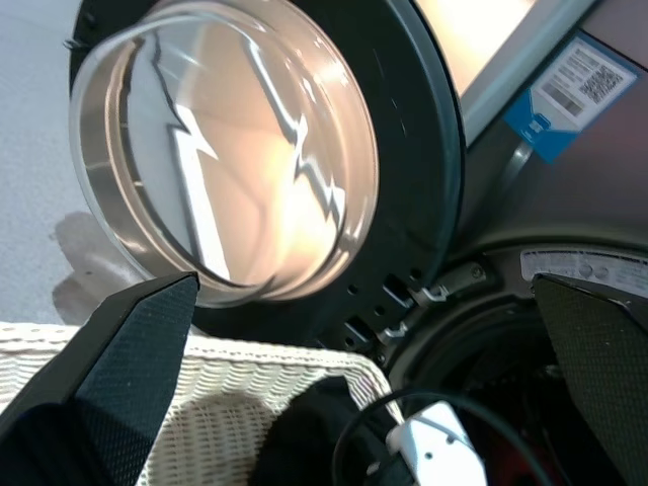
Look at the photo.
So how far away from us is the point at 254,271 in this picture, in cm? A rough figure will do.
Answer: 36cm.
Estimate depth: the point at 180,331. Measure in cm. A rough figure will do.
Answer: 10cm.
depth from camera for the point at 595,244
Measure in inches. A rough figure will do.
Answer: 10in.
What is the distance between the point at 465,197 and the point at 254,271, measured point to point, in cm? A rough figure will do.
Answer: 20cm.
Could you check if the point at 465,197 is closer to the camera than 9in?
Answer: No.
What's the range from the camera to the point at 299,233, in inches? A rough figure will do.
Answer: 13in.
